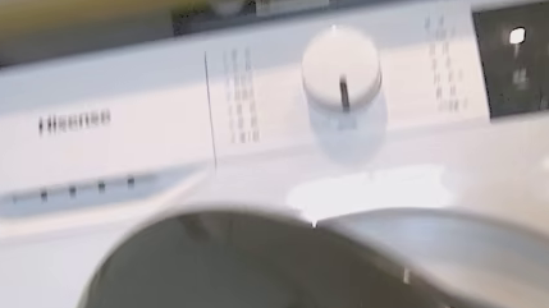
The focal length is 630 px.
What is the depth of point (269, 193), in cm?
43.1
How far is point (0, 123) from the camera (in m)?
0.45
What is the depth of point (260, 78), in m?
0.43
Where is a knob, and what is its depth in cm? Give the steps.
Location: (341, 68)
Opposite edges: (341, 26), (341, 113)
Span in the image = 113 − 26 = 87 px
True span ≈ 5.6 cm
Distance = focal length × true span ÷ span in the image = 630 × 5.6 ÷ 87 = 40.6 cm
